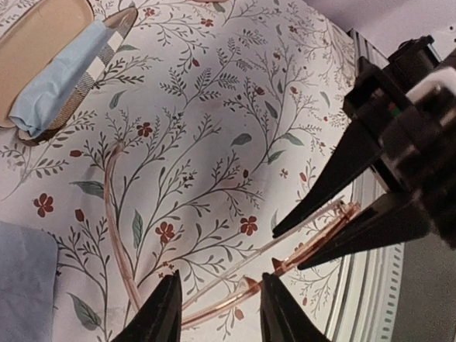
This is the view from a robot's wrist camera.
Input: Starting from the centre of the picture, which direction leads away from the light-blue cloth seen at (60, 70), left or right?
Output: Right
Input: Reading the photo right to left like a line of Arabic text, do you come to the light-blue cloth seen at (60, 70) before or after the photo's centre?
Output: After
